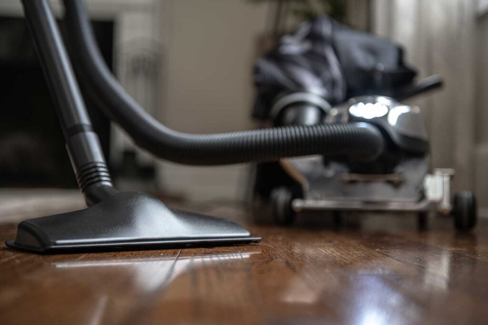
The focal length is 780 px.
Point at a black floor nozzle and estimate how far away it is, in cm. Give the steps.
Pixel: (126, 228)
Edges: (7, 240), (259, 238)
Apparent size = sqrt((259 - 7)^2 + (240 - 238)^2) = 252 px
True size: about 28.1 cm
Distance from the camera = focal length * true size / apparent size = 780 * 28.1 / 252 = 87.0 cm
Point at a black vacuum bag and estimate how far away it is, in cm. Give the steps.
Pixel: (330, 65)
Edges: (256, 71), (402, 58)
Apparent size = sqrt((402 - 256)^2 + (71 - 58)^2) = 147 px
True size: about 27.8 cm
Distance from the camera = focal length * true size / apparent size = 780 * 27.8 / 147 = 147.5 cm
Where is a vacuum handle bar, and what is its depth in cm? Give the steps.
Pixel: (419, 87)
Edges: (393, 97), (442, 79)
Apparent size = sqrt((442 - 393)^2 + (97 - 79)^2) = 52 px
True size: about 9.4 cm
Distance from the camera = focal length * true size / apparent size = 780 * 9.4 / 52 = 141.0 cm
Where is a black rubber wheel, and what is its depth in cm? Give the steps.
Pixel: (464, 210)
Edges: (464, 191), (465, 230)
Apparent size = sqrt((465 - 464)^2 + (230 - 191)^2) = 39 px
True size: about 6.5 cm
Distance from the camera = focal length * true size / apparent size = 780 * 6.5 / 39 = 130.0 cm
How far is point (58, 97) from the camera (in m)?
0.945
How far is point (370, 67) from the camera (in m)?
1.453
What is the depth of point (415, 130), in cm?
125.0
